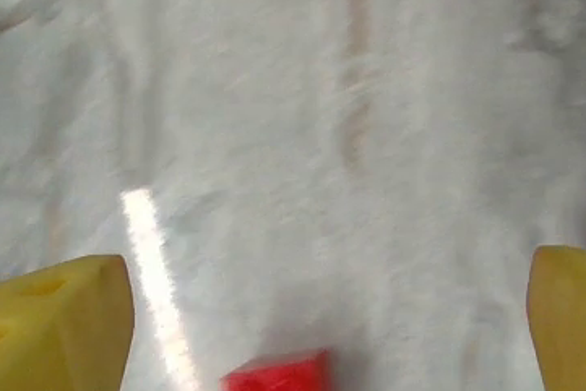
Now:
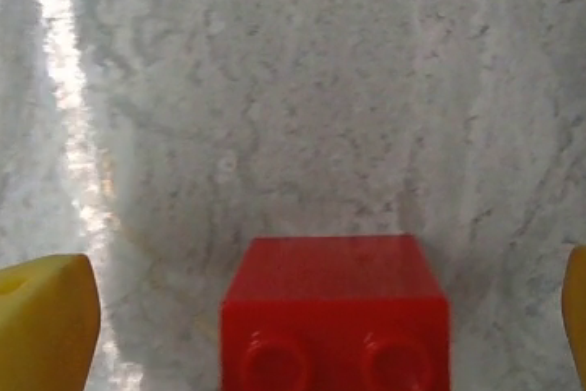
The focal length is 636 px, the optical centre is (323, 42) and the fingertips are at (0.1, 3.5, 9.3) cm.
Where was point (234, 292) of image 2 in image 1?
[233, 370]
